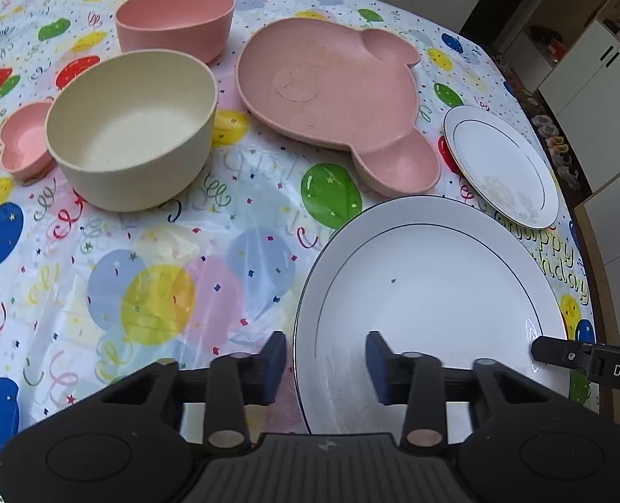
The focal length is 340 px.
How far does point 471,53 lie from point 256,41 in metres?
0.37

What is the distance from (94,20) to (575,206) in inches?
90.09

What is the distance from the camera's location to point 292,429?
16.2cm

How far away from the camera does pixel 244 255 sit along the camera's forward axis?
19.8cm

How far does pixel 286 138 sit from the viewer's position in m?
0.24

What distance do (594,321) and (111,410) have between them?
1.94 meters

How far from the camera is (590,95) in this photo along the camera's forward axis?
139.5 cm

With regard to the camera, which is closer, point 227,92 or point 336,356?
point 336,356

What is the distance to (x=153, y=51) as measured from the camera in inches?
7.26

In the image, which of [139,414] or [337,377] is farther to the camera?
[337,377]

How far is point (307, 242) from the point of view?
213mm

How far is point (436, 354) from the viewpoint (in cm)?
18.6

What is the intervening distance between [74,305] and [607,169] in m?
2.24

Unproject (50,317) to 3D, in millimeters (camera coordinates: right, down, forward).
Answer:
(-152, 37, 152)

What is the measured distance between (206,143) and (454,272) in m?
0.17

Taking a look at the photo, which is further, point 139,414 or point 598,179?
point 598,179

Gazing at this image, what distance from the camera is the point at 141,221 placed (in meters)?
0.19

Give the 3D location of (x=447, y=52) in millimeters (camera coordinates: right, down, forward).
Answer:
(196, -292, 401)

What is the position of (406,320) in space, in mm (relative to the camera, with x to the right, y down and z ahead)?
(56, 41, 191)

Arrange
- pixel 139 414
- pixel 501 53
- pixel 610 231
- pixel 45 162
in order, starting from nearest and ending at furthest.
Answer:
1. pixel 139 414
2. pixel 45 162
3. pixel 610 231
4. pixel 501 53

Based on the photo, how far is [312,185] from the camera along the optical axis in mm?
231

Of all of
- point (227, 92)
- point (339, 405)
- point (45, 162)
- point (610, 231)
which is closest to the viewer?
point (339, 405)

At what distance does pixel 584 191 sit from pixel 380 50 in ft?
6.83
